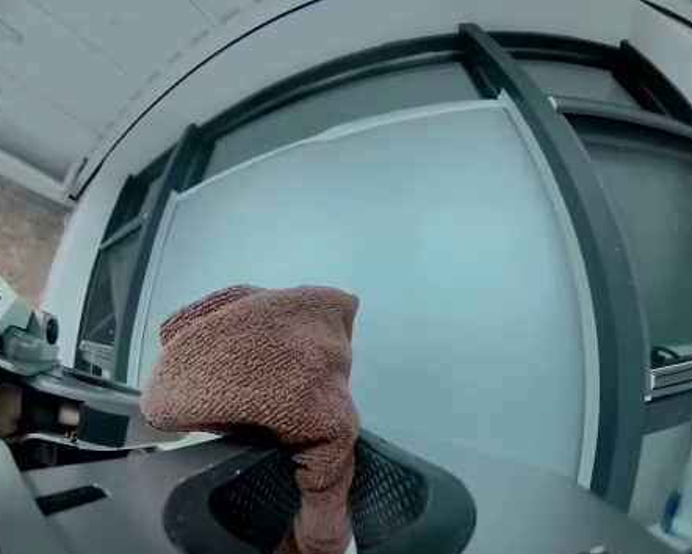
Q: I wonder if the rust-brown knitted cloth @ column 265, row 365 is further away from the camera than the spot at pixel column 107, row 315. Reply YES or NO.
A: NO
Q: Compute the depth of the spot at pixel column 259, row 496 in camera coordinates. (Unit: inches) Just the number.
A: 2.1
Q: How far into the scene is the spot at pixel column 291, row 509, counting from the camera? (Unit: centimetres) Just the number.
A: 7.0
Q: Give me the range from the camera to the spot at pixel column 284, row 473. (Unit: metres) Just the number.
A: 0.068
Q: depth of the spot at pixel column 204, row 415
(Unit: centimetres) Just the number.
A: 5.4
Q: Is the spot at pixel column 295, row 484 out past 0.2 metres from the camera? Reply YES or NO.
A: NO
